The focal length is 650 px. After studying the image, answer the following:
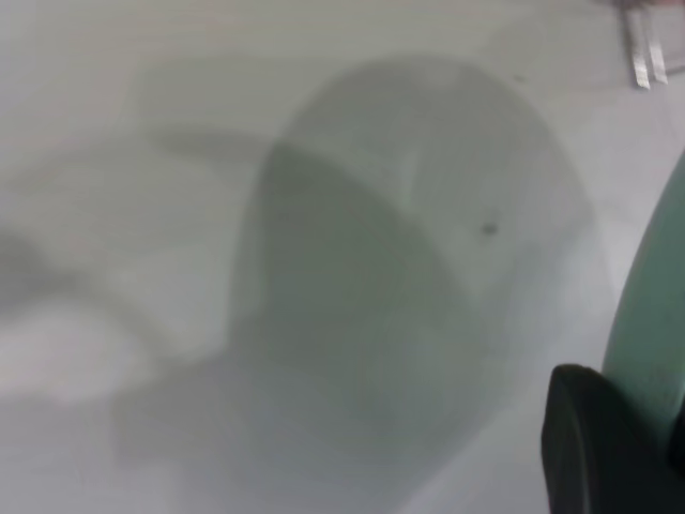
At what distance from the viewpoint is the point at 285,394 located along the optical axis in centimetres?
19.1

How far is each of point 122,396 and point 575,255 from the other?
8.36 inches

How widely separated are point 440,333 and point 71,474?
0.428ft

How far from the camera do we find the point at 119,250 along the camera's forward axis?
0.16 metres

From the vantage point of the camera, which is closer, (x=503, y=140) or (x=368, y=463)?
(x=368, y=463)

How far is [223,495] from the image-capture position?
177 mm

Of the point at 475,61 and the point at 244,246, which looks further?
the point at 475,61

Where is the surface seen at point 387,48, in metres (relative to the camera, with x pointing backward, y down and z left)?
(-0.226, -0.074, -0.013)

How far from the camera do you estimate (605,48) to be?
0.33 metres

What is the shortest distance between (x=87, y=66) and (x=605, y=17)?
0.27 metres

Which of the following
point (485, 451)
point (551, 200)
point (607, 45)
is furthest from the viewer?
point (607, 45)

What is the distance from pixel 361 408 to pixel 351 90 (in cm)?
10.3

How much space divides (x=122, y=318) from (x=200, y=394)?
2.9 centimetres

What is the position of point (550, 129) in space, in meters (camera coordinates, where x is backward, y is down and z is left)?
(-0.290, -0.060, -0.088)

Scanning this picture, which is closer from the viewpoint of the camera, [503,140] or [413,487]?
[413,487]

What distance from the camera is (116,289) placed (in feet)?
0.53

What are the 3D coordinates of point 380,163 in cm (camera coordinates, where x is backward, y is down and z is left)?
(-22.1, -3.4, -1.0)

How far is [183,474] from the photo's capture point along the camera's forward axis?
0.558ft

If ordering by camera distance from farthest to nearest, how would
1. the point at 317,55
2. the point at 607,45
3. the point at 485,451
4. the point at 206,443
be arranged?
the point at 607,45 > the point at 485,451 > the point at 317,55 > the point at 206,443

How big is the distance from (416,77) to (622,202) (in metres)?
0.15

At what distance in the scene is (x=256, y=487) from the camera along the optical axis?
183mm

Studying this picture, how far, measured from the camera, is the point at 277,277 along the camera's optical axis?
19.2 centimetres

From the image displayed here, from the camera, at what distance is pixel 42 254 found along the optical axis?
0.15 m
